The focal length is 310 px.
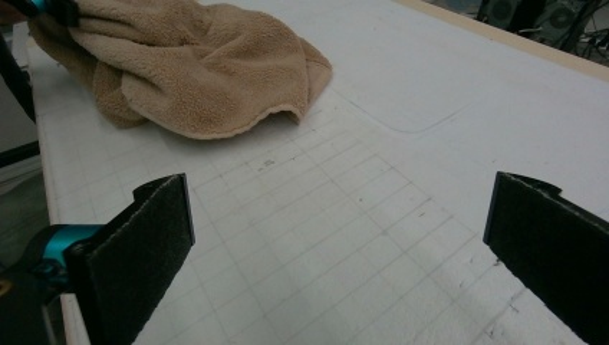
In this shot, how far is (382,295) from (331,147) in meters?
0.130

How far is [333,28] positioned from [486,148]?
10.77 inches

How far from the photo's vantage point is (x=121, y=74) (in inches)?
10.94

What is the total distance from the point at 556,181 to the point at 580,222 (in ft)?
0.720

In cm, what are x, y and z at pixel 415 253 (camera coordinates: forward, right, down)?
(20.1, 7.3, 5.2)

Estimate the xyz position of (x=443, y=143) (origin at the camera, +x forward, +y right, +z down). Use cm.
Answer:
(26.8, 12.0, -2.6)

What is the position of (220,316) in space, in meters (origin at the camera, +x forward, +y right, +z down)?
(0.180, -0.048, 0.084)

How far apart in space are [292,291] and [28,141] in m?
1.445

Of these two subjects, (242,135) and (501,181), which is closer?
(501,181)

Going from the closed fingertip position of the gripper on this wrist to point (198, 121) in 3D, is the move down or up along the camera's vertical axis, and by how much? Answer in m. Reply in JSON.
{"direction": "up", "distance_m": 0.051}

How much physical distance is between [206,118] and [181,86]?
0.103 ft

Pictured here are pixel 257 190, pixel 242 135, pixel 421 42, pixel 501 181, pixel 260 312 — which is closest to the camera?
pixel 501 181

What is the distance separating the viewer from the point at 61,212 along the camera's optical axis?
238 mm

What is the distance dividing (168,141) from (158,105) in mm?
45

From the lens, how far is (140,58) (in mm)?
250

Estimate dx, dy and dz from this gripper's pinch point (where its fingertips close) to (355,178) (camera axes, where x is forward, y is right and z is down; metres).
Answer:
(0.133, 0.032, -0.004)

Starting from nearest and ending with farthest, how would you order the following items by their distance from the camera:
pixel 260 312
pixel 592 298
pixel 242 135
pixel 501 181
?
pixel 592 298 → pixel 501 181 → pixel 260 312 → pixel 242 135

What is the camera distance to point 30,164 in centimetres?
113.6

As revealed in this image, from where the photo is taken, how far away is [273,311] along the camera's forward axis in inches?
7.13

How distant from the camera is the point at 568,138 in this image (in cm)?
26.6

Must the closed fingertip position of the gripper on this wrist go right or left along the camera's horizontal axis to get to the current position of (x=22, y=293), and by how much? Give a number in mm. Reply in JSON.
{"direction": "left", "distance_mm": 61}

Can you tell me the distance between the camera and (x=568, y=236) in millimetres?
67

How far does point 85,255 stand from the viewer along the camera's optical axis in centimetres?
5.5

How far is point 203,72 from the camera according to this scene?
0.277 metres

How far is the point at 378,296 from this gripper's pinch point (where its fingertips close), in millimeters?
103

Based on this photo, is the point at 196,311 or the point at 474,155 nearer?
the point at 196,311

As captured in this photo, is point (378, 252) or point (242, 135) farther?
point (242, 135)
